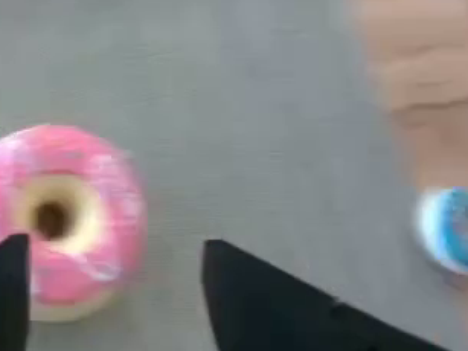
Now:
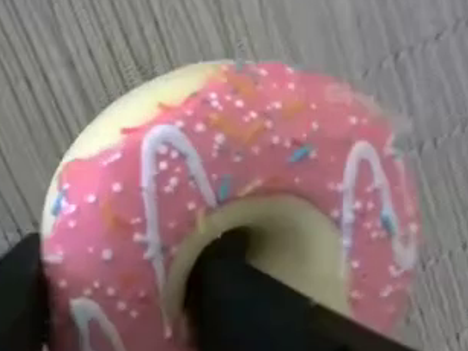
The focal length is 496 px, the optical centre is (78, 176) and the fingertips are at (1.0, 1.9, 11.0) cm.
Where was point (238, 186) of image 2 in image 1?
[47, 167]
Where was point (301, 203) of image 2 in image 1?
[76, 177]
